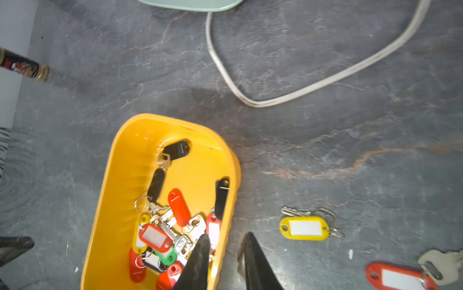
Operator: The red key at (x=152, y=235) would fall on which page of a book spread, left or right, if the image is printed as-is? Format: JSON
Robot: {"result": "left"}
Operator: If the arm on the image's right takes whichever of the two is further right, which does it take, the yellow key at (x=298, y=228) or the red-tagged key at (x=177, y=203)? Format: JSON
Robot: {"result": "the yellow key"}
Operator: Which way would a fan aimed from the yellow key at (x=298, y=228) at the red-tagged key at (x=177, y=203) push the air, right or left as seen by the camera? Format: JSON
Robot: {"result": "left"}
